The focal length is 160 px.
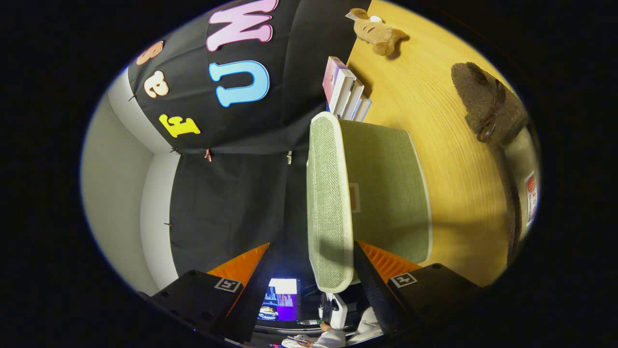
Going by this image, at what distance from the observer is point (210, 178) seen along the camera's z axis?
107.6 centimetres

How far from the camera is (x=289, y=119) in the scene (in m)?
0.936

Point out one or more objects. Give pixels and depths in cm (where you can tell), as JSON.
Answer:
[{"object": "tan plush toy", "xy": [376, 31]}, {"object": "dark brown shoe", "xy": [487, 104]}, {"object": "lit screen", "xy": [280, 304]}, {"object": "box", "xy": [386, 193], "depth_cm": 19.1}, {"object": "table", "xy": [449, 159]}]

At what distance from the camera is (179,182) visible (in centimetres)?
102.6

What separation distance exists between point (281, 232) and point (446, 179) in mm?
1032

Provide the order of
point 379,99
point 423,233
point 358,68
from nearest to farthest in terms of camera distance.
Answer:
point 423,233, point 379,99, point 358,68

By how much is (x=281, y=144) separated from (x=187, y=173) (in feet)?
2.941

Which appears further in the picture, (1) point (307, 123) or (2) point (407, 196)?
(1) point (307, 123)

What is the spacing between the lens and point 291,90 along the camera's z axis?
27.35 inches

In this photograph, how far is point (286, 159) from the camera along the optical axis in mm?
1178

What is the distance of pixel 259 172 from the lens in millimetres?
1131

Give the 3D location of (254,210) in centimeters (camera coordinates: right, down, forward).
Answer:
(-41.6, 24.0, 105.1)

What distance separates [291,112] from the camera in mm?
881

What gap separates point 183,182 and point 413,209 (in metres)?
1.517

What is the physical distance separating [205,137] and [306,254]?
4.036 ft

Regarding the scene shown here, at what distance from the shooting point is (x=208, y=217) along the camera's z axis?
0.987 metres

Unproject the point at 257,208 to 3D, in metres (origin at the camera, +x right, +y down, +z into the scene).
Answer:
(-0.394, 0.228, 1.056)

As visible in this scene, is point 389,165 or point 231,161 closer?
point 389,165
